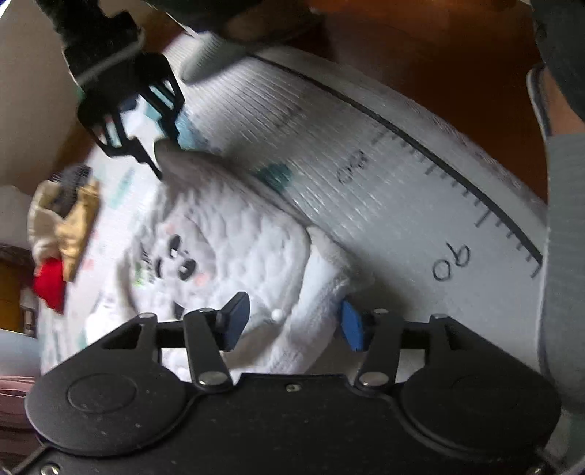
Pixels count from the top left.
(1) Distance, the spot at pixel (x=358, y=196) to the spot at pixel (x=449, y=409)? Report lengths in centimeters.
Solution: approx 17.8 cm
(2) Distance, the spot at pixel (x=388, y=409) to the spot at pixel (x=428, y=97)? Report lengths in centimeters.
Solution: approx 23.8 cm
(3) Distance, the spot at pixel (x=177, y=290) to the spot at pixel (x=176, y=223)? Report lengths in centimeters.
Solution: approx 7.6 cm
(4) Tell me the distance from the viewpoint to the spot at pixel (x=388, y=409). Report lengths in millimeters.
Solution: 48 mm or so.
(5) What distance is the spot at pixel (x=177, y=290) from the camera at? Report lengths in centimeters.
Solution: Estimated at 26.2 cm.
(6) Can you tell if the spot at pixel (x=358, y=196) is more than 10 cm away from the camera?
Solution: yes
